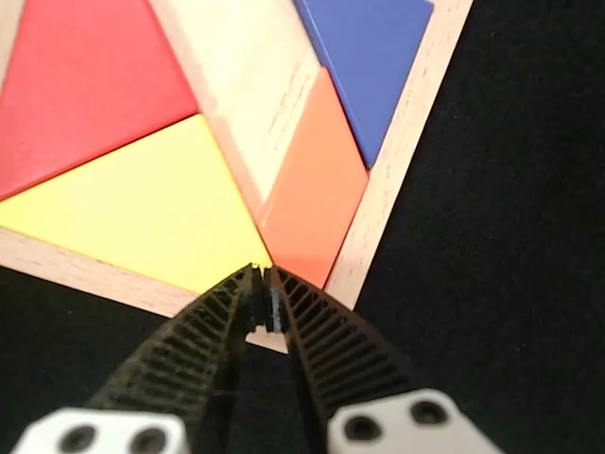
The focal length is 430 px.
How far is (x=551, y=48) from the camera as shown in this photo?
13.5cm

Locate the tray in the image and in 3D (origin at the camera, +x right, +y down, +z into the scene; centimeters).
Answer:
(386, 178), at (2.7, -1.3, 13.2)

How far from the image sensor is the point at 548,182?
0.461ft

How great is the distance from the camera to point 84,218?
0.13 meters

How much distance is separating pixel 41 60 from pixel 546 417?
0.20 metres

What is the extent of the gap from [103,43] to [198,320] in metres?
0.08

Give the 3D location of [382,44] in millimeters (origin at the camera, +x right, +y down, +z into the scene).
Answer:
(25, -52, 127)

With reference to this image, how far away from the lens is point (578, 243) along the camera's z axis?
5.66 inches

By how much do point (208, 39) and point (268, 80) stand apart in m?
0.02

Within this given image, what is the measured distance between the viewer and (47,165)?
12.3 centimetres

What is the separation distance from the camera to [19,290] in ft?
0.43

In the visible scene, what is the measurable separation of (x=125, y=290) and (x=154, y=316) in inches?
0.49

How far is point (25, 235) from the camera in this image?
12.6 cm

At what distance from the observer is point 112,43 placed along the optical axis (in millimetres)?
121

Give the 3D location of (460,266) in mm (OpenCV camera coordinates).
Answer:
(54, 15, 142)
